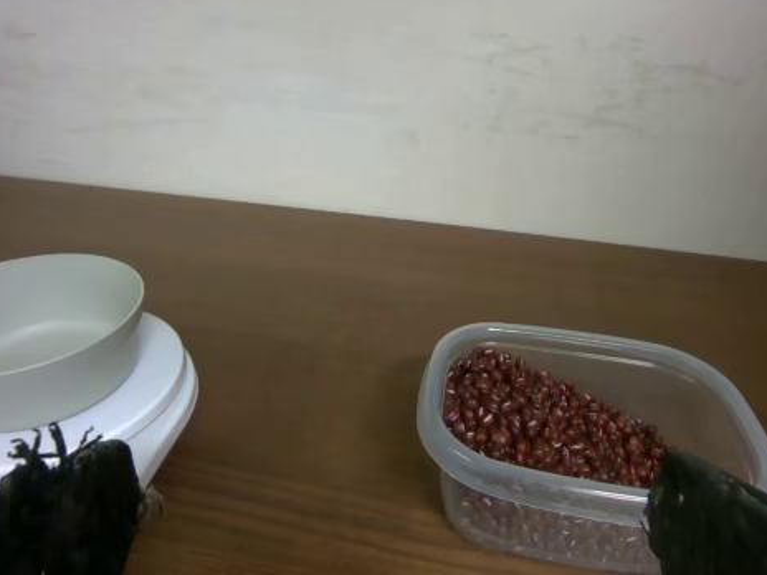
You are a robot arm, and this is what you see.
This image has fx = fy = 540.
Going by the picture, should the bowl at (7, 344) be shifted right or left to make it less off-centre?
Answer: right
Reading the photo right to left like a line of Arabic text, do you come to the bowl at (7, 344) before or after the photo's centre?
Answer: after
